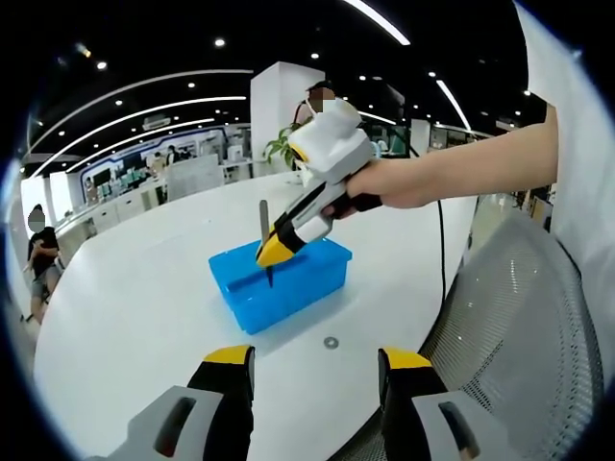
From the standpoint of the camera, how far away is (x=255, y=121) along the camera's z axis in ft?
9.703

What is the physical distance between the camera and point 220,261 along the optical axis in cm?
26.8

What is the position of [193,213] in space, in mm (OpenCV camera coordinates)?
(-451, -134, 622)

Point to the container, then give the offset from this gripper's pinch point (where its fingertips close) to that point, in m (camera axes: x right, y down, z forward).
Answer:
(307, 289), offset (-0.017, -0.011, 0.128)

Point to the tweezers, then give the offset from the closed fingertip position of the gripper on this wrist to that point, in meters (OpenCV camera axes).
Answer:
(264, 226), offset (-0.066, -0.087, 0.113)

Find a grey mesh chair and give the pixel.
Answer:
(519, 327)

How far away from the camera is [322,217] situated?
201 mm

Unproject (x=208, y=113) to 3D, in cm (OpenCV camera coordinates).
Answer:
(-273.8, -339.1, 359.8)

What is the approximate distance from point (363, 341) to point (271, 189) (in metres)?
0.781

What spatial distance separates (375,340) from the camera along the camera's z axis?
210 mm

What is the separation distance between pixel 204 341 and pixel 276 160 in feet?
9.907

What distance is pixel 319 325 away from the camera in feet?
0.763

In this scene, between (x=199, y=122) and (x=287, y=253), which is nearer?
(x=287, y=253)

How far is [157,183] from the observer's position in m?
1.886

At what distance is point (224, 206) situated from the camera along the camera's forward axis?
0.665 meters

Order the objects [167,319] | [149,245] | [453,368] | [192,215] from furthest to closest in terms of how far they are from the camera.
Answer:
[192,215] > [149,245] > [167,319] > [453,368]

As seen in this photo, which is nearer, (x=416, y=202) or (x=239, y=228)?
(x=416, y=202)

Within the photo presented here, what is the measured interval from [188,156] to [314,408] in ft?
17.946

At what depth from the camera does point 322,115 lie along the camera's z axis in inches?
6.22

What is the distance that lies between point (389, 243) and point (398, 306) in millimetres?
184
